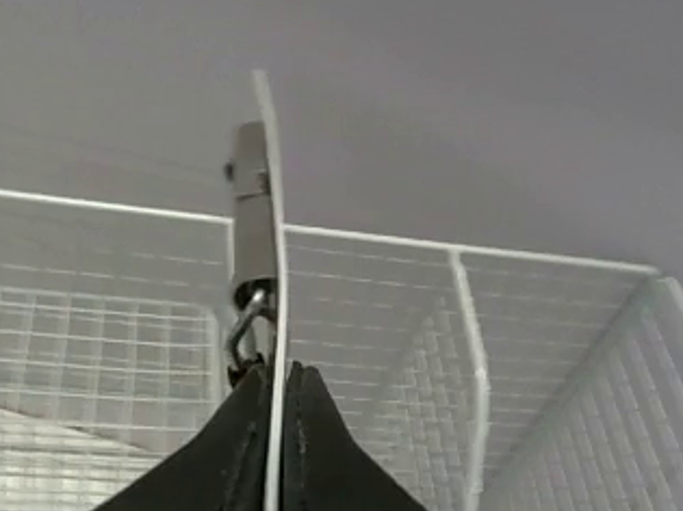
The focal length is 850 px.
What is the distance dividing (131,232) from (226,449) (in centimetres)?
22.5

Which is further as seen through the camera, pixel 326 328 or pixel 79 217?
pixel 326 328

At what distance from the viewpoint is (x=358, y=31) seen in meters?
0.305

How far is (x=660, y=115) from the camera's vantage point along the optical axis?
31.2 cm

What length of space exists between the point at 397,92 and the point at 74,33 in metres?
0.124

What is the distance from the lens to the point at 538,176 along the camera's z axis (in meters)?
0.336

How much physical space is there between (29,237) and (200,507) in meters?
0.250

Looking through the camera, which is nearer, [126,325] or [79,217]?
[79,217]

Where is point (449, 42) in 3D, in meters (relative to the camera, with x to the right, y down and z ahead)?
(0.038, -0.075, 0.303)

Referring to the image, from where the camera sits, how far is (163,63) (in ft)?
1.066

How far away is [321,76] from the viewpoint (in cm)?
31.9

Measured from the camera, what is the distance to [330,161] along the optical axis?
1.128 ft

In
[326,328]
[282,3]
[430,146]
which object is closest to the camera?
[282,3]

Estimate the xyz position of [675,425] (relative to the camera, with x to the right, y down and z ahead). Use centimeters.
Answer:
(13.5, 6.9, 34.4)

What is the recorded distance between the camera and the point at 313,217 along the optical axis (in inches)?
14.29

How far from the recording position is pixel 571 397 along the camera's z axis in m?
0.409

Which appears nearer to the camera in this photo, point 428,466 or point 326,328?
point 428,466

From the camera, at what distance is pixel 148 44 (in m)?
0.320

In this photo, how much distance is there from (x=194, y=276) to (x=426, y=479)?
122 mm

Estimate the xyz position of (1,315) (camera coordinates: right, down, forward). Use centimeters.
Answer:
(-13.9, 2.4, 34.1)

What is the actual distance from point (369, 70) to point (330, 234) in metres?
0.062

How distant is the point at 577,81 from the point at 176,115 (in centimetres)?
15.4

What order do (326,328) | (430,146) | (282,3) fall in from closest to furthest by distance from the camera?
(282,3) → (430,146) → (326,328)
